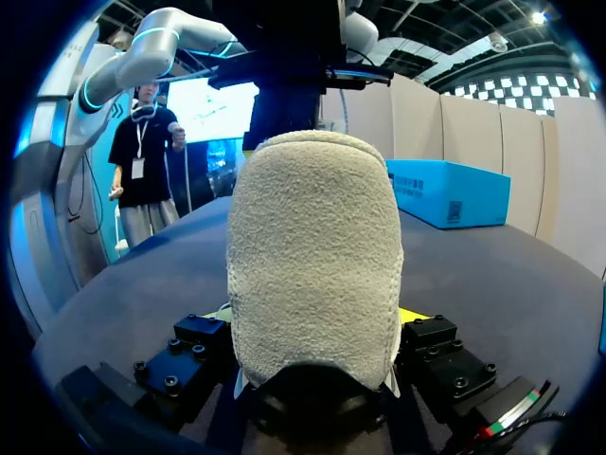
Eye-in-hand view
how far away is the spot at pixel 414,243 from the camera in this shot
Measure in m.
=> 0.299 meters
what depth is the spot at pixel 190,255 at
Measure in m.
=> 0.265 meters
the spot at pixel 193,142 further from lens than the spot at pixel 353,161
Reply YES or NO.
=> YES
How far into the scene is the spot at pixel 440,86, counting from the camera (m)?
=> 2.970 meters
